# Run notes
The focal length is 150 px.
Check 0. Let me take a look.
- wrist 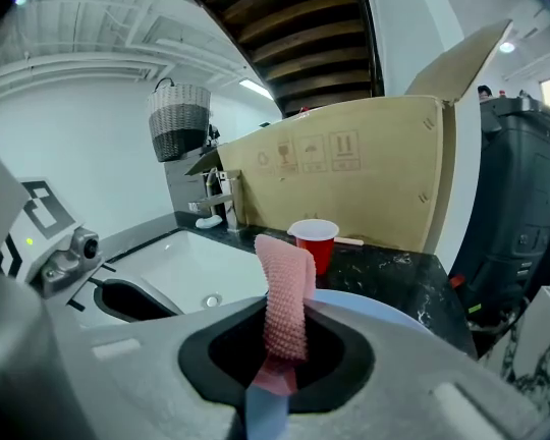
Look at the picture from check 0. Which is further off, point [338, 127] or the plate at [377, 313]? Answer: point [338, 127]
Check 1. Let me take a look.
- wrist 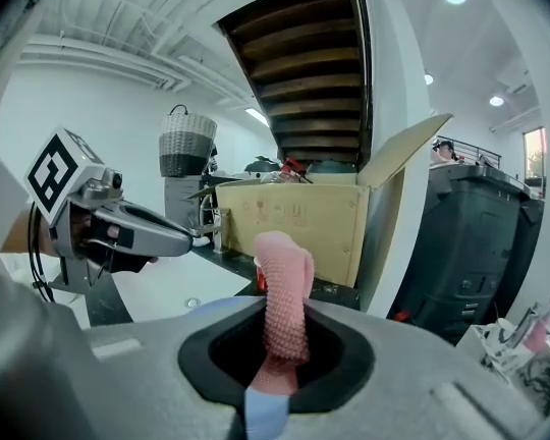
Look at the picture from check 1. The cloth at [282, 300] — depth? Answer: 8.0 centimeters
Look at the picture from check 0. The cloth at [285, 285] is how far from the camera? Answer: 8.6 centimeters
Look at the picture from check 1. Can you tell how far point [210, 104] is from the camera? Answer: 238.7 centimeters
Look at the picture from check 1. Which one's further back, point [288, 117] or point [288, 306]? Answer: point [288, 117]
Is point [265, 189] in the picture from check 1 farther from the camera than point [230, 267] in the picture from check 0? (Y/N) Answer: Y
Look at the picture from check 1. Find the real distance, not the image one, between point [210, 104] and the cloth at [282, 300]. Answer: 340.8 centimeters
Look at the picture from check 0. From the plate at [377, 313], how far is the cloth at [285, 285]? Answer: 12.4 centimeters
